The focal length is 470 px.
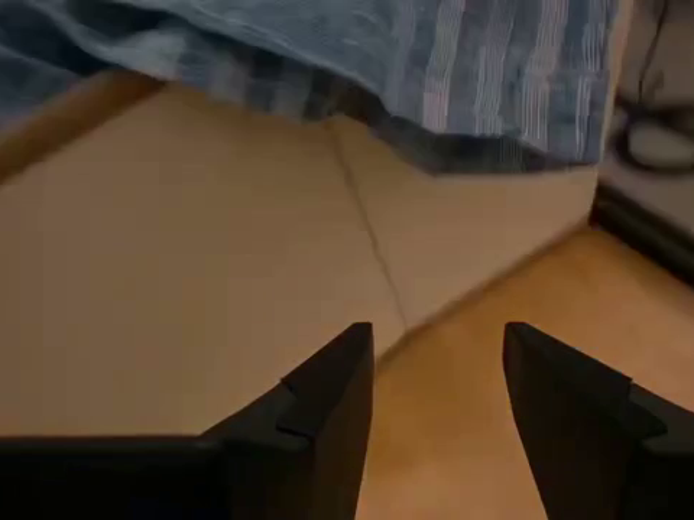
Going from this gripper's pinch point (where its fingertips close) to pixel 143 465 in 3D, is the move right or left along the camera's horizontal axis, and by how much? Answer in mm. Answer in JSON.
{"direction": "left", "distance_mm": 37}

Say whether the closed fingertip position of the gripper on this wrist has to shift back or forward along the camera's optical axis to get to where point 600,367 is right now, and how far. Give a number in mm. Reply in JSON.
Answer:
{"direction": "back", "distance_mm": 31}

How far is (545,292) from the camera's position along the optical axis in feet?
0.92

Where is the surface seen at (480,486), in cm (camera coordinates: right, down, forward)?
(6.8, 11.6, 23.2)

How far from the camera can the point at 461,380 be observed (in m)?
0.27

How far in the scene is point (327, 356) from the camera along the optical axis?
0.09 m

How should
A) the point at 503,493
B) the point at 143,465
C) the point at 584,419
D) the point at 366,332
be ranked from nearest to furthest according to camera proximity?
the point at 143,465 < the point at 584,419 < the point at 366,332 < the point at 503,493

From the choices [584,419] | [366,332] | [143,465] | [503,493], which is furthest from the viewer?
[503,493]

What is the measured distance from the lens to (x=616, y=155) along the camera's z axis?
1364mm

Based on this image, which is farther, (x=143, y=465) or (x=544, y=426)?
(x=544, y=426)

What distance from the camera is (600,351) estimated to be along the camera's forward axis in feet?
0.82

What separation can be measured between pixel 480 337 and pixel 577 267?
0.253 ft

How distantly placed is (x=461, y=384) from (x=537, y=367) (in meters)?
0.19

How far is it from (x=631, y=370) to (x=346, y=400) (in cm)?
23.0

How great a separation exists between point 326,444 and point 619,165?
1552 millimetres

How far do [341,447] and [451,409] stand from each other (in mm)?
202

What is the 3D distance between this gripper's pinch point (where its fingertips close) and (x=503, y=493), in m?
0.17

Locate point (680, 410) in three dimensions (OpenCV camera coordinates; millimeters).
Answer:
(46, 21, 61)

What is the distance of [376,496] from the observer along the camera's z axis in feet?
0.81

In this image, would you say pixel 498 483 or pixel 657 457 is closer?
pixel 657 457

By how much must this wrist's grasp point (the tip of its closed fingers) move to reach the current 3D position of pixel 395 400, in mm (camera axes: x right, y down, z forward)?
(7, 63, 163)

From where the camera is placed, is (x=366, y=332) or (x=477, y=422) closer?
(x=366, y=332)

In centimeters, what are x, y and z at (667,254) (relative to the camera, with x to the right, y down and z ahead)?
(19.1, -0.3, 26.1)

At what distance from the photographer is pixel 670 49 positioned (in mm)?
1562

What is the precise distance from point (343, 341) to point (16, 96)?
174 millimetres

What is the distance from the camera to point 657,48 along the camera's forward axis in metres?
1.59

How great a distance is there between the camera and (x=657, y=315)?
0.25 m
